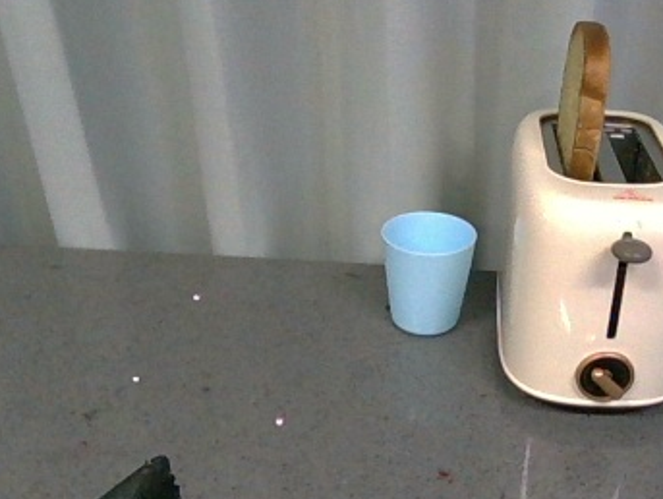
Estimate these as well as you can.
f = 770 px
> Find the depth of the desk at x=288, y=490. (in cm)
Depth: 47.3 cm.
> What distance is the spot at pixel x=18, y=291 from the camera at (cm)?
The spot at pixel x=18, y=291 sits about 71.7 cm away.
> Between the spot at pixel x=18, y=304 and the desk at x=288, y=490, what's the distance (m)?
0.342 m
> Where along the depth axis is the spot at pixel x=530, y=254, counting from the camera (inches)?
It's roughly 19.4 in from the lens.
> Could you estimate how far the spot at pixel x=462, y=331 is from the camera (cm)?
Maybe 63.4 cm.
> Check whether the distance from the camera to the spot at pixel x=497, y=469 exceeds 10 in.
Yep.
